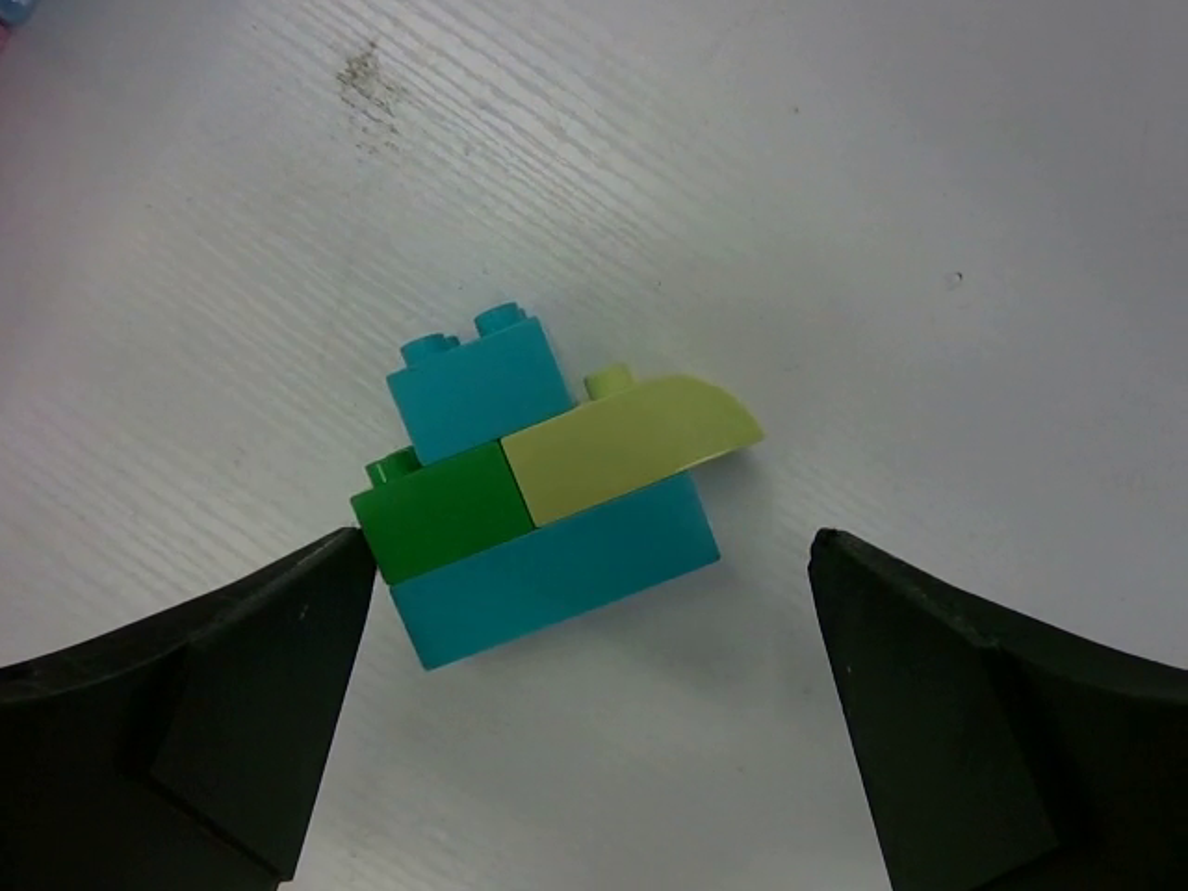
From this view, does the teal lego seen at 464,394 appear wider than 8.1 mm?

Yes.

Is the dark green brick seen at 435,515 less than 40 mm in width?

Yes.

